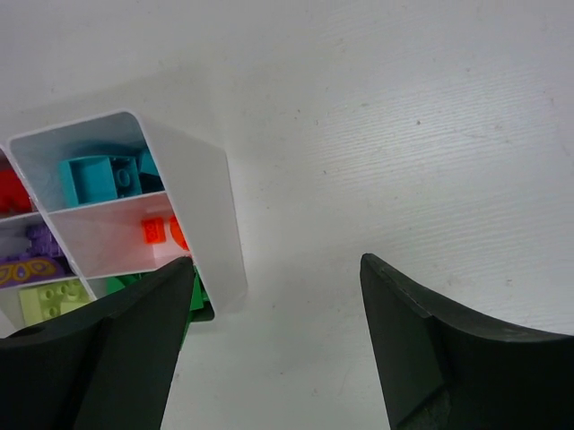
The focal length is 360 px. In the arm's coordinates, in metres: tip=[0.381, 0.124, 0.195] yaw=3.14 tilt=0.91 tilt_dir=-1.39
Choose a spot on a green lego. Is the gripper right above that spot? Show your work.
Green lego: pixel (45, 302)
Going straight down, the gripper lands at: (327, 241)
Offset right in the image ≈ -0.239 m
Offset up in the image ≈ -0.050 m
Image right, in the arm's axes = (cos(yaw), sin(yaw)) = (cos(3.14), sin(3.14)) = (-1.000, 0.002)
Image up, in the arm's axes = (-sin(yaw), cos(yaw)) = (-0.002, -1.000)
Move = offset right × image right + offset up × image up = -0.239 × (-1.000, 0.002) + (-0.050) × (-0.002, -1.000) = (0.239, 0.050) m
New position = tip + move = (0.381, 0.124) + (0.239, 0.050) = (0.620, 0.174) m
Distance to move = √(0.239² + 0.050²) = 0.244 m
Lined up (within 0.02 m)? 0.244 ≥ 0.02, so no
